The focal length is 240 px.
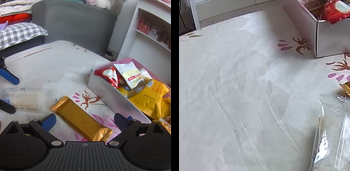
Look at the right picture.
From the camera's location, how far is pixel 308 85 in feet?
0.757

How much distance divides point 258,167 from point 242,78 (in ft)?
0.356

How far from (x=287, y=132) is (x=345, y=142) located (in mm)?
55

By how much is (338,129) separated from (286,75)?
0.332ft

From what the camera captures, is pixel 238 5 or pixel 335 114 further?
pixel 238 5

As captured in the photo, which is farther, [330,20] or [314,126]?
[330,20]

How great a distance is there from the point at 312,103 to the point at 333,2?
11.6cm

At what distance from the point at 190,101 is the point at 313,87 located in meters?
0.126

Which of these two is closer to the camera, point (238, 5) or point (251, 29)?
point (251, 29)

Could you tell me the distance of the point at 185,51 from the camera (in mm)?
313

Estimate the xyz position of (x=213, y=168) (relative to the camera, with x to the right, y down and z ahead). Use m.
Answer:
(-0.042, 0.063, 0.175)

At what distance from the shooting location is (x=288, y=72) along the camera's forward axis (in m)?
0.250

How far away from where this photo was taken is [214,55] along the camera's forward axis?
293 mm

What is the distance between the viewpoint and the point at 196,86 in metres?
0.252

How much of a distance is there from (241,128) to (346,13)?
155 millimetres

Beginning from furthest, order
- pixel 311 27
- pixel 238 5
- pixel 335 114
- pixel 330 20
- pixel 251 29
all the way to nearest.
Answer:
1. pixel 238 5
2. pixel 251 29
3. pixel 311 27
4. pixel 330 20
5. pixel 335 114

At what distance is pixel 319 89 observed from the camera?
0.225 m

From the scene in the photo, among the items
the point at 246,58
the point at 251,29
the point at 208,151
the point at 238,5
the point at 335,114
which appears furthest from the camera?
the point at 238,5

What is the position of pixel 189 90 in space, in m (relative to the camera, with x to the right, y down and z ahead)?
(-0.082, 0.004, 0.249)

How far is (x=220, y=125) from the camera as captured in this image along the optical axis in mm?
206

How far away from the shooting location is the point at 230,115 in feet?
0.703

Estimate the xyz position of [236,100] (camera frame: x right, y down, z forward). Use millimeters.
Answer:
(-28, 14, 227)

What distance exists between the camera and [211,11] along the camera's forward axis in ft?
3.892
